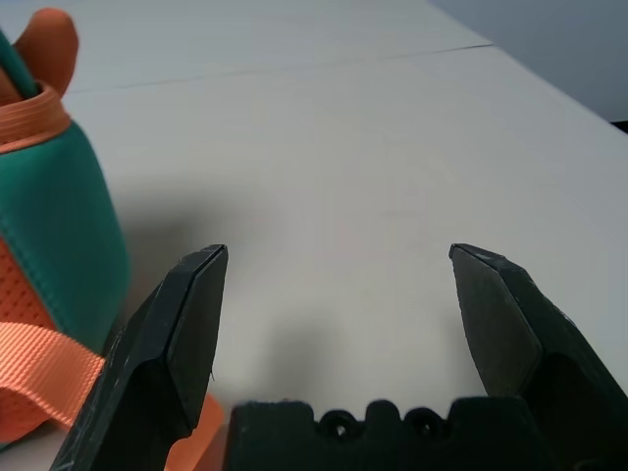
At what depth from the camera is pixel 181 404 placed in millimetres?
80

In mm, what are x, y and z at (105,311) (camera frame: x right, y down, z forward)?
(-85, 32, 161)

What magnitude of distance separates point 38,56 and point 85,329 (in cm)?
10.1

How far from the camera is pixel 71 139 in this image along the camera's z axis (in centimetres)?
13.5

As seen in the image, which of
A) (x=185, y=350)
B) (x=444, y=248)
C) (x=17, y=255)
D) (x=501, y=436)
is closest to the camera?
(x=501, y=436)

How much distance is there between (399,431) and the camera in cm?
6.1

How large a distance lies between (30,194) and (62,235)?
19 mm

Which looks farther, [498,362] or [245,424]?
[498,362]

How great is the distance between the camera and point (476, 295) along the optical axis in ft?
0.35

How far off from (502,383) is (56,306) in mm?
142

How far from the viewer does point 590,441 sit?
0.07m

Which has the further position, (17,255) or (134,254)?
(134,254)

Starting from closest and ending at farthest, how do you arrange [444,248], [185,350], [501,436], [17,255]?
1. [501,436]
2. [185,350]
3. [17,255]
4. [444,248]

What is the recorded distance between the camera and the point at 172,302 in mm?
88

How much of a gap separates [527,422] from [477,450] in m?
0.01

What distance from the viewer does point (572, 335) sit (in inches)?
3.04

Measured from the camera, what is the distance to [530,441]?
57mm

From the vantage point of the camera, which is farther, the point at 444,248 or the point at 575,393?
the point at 444,248

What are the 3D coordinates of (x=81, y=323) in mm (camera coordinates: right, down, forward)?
(-87, 34, 148)

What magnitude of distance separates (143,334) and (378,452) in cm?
5.1

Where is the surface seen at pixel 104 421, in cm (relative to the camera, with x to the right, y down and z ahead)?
(-3.4, 3.1, 6.4)

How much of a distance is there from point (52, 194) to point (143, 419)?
0.303 feet

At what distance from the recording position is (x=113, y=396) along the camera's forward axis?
0.223ft
